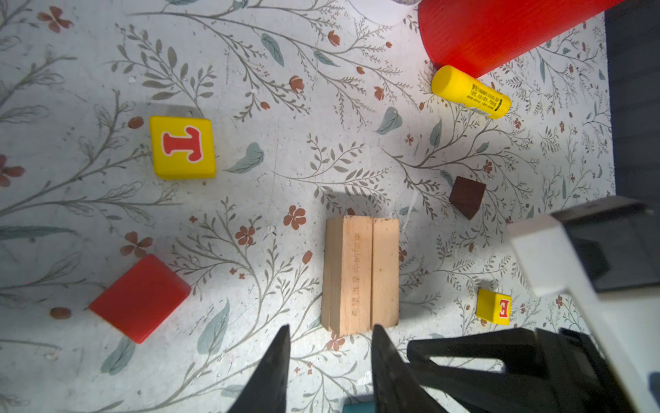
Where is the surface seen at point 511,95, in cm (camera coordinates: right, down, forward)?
(23.8, -13.6, 30.5)

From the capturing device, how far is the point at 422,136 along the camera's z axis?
0.232m

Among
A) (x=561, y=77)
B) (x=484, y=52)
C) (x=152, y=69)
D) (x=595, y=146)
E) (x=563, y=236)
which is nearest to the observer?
(x=563, y=236)

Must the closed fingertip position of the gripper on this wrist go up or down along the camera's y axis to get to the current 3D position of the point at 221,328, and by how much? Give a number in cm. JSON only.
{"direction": "down", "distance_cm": 2.2}

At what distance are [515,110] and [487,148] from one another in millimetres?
85

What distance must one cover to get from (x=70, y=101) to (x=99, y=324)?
0.361ft

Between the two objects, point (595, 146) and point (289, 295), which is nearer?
point (289, 295)

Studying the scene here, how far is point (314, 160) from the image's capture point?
7.07 inches

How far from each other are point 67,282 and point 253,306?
95 millimetres

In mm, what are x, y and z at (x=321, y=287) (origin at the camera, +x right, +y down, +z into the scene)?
(-7, 58, 179)

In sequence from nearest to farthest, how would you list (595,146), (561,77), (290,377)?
(290,377), (561,77), (595,146)

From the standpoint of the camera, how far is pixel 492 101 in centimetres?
24.6

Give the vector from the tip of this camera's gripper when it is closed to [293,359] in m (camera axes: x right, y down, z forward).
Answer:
(-0.026, 0.052, 0.073)

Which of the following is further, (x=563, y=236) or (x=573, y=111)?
(x=573, y=111)

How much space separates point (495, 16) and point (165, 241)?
286 millimetres

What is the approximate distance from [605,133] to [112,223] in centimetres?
73.4

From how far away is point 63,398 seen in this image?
4.56 inches

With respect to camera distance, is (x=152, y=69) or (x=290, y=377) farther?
(x=290, y=377)

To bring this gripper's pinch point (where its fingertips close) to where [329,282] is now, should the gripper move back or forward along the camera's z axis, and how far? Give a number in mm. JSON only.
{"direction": "forward", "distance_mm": 75}

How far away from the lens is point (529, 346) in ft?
0.463

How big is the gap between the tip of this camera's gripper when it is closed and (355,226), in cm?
7.8

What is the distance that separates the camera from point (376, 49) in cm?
21.0

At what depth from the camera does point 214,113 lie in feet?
0.493

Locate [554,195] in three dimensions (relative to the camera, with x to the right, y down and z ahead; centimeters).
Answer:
(33.5, -1.5, 34.7)

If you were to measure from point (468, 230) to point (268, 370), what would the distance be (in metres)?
0.254

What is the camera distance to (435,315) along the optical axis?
9.06 inches

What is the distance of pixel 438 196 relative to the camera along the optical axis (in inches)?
9.36
